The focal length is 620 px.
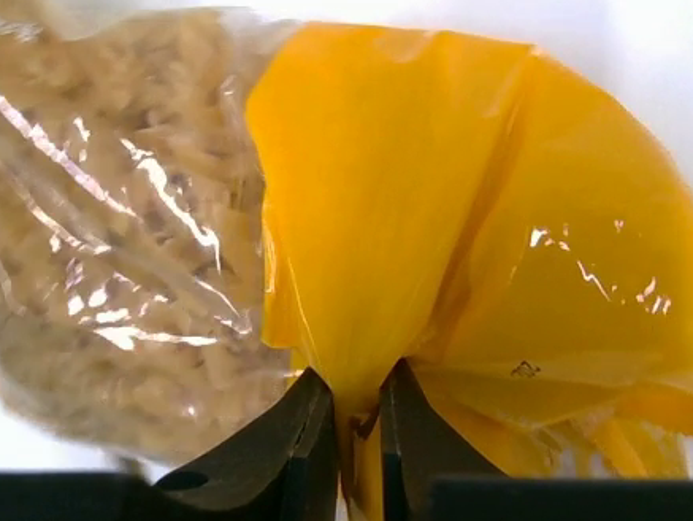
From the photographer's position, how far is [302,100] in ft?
0.466

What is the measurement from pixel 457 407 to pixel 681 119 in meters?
0.109

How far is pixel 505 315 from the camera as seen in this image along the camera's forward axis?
0.140m

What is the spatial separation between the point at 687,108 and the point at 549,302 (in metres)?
0.078

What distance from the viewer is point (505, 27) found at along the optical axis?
0.178m

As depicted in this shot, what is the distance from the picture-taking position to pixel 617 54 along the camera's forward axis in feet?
0.564

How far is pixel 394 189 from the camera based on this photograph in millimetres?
129

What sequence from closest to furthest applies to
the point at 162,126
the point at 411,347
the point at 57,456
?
the point at 411,347
the point at 162,126
the point at 57,456

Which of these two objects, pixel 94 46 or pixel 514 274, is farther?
pixel 94 46

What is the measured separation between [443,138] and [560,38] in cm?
6.7

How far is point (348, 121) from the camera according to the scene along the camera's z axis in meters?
0.136

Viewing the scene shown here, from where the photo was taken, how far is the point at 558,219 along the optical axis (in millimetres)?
145

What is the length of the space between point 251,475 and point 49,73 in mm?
165

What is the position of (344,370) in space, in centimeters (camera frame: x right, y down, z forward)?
(0.0, 2.1, 12.0)

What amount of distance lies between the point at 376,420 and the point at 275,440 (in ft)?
0.056

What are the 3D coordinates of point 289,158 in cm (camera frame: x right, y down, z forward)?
(-1.2, -2.2, 13.5)

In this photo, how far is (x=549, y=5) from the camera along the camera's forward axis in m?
0.172

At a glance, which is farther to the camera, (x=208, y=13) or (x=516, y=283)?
(x=208, y=13)

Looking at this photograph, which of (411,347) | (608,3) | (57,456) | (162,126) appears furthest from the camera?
(57,456)

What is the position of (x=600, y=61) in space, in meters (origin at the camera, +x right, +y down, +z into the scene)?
(0.072, -0.056, 0.174)

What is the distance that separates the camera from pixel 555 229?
145 mm

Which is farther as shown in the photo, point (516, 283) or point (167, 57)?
point (167, 57)

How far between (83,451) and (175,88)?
18.2 centimetres
